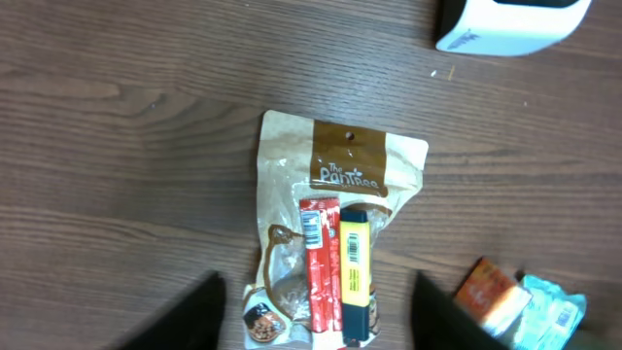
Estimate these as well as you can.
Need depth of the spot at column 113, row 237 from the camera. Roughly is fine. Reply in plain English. The spot at column 113, row 237 sits 30 cm from the camera.
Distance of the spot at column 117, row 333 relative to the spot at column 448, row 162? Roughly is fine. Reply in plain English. From the spot at column 448, row 162 to the spot at column 117, row 333 it is 38 cm.
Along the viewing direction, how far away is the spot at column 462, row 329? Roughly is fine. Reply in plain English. The z-distance from the camera to the spot at column 462, row 329 is 7 cm.
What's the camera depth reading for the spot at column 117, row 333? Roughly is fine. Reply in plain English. Looking through the camera, the spot at column 117, row 333 is about 32 cm away.
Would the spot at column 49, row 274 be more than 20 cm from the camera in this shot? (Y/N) Y
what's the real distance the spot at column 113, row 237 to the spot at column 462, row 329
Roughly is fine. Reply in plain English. The spot at column 113, row 237 and the spot at column 462, row 329 sit about 32 cm from each other.
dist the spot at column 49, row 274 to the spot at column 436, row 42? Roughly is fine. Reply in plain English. As the crow flies, the spot at column 49, row 274 to the spot at column 436, row 42 is 42 cm.
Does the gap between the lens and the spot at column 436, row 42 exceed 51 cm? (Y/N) N
